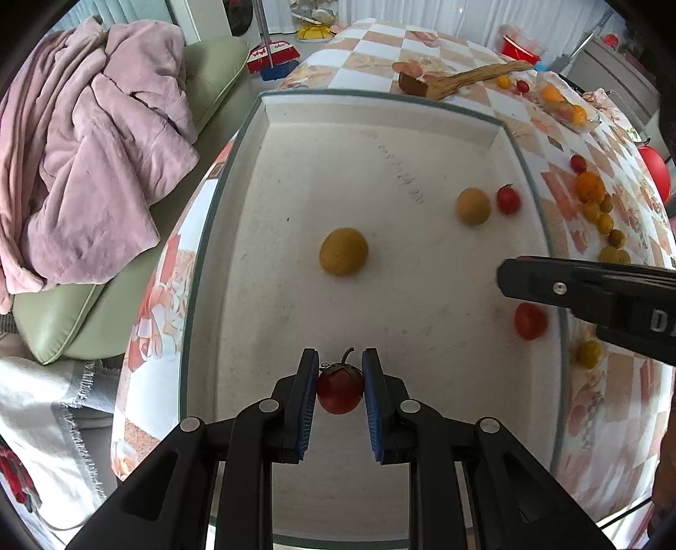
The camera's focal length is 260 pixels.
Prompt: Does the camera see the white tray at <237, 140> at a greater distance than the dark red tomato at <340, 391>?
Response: yes

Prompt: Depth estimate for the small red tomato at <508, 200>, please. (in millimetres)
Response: around 158 mm

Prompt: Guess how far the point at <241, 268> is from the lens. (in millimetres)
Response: around 157 mm

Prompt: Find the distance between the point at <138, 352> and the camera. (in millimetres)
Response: around 141 mm

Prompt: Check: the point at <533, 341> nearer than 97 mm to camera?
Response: no

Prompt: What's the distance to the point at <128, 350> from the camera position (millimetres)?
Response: around 143 mm

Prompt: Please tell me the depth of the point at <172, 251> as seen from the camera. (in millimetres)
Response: around 163 mm

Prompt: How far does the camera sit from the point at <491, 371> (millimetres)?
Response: around 137 mm

